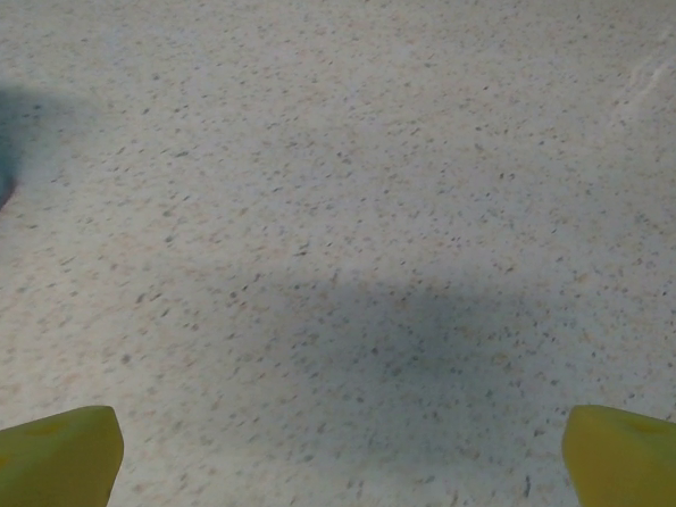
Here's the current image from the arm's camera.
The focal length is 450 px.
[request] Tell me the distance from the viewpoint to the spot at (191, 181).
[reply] About 10.4 in.
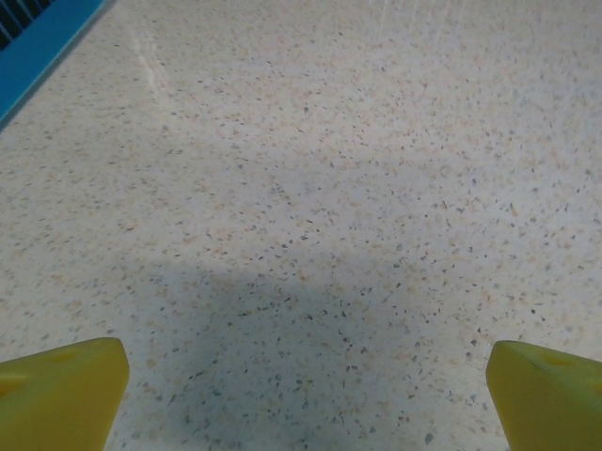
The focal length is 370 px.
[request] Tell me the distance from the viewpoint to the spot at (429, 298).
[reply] About 7.4 in.
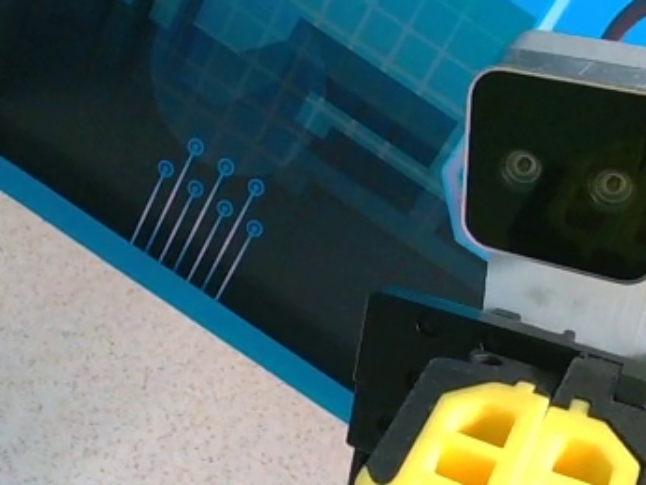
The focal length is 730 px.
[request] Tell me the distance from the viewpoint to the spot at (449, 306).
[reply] About 6.7 in.
